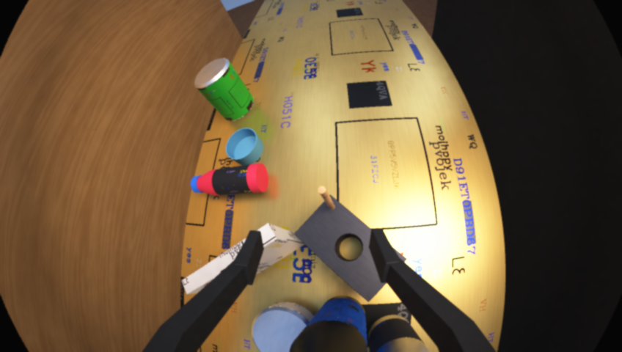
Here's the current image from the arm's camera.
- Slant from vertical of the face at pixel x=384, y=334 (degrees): 0 degrees
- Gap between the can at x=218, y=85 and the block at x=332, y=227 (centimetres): 25 cm
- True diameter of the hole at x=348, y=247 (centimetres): 3 cm
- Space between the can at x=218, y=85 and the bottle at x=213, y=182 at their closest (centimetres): 11 cm
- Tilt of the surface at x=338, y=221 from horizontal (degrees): 0 degrees
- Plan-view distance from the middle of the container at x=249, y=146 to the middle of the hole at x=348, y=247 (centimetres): 23 cm
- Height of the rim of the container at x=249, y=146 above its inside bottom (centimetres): 2 cm
